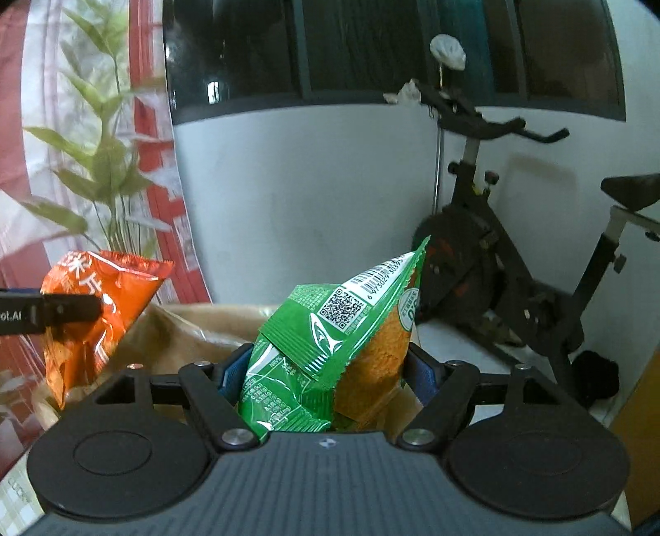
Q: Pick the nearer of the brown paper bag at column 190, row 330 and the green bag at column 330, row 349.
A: the green bag
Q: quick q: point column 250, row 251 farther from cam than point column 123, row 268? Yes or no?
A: yes
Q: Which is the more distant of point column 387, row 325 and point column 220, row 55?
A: point column 220, row 55
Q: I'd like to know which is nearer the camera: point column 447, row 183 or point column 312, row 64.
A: point column 312, row 64
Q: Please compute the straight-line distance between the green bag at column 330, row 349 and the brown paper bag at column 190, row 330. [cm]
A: about 25.7cm
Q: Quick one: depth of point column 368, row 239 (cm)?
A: about 134.2cm
